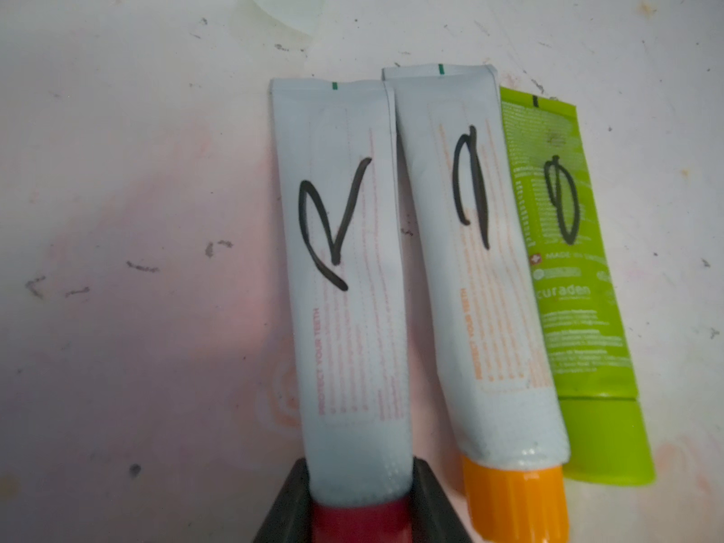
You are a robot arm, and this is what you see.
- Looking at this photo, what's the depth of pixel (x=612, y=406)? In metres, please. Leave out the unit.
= 0.089
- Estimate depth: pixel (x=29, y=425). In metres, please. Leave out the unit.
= 0.085
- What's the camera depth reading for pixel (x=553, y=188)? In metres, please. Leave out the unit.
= 0.119
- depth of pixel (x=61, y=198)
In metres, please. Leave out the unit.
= 0.103
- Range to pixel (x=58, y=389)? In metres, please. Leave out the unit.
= 0.089
